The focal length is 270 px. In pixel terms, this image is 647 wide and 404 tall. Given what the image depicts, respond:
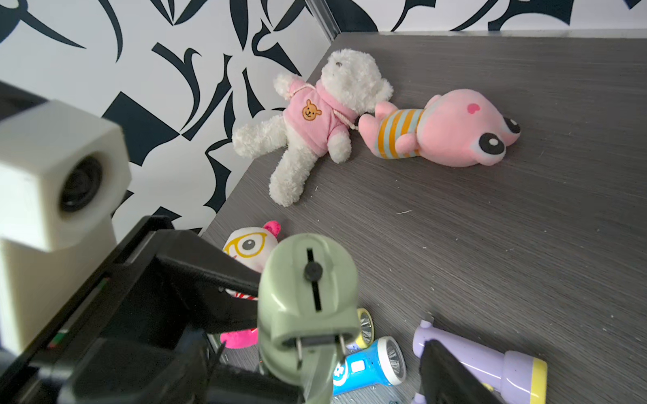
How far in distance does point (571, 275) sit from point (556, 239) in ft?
0.127

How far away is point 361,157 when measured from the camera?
0.515 m

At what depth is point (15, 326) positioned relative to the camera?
0.093 m

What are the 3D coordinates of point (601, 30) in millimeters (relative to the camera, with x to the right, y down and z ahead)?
(391, -225, 383)

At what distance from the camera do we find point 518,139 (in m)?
0.380

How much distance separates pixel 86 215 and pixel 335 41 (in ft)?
2.485

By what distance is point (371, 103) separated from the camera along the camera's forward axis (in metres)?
0.511

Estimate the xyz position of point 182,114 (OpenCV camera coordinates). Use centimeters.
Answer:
(-32.7, -19.0, 62.4)

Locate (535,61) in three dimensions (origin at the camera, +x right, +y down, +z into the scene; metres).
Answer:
(0.322, -0.200, 0.413)

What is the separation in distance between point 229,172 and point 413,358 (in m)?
0.611

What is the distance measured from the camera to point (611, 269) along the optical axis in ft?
0.923

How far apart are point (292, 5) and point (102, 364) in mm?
783

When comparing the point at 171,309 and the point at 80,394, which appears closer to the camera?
the point at 80,394

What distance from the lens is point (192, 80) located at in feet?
1.999

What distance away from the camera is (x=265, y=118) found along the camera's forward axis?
2.492 feet

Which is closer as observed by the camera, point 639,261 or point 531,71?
point 639,261

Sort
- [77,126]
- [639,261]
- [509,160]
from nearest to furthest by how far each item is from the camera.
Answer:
[77,126] < [639,261] < [509,160]

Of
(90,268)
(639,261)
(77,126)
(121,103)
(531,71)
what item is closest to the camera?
(77,126)

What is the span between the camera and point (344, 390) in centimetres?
34.7

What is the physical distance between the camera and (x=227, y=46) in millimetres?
626

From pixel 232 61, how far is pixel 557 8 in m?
0.619

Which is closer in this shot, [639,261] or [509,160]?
[639,261]

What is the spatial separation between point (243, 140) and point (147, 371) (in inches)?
18.37
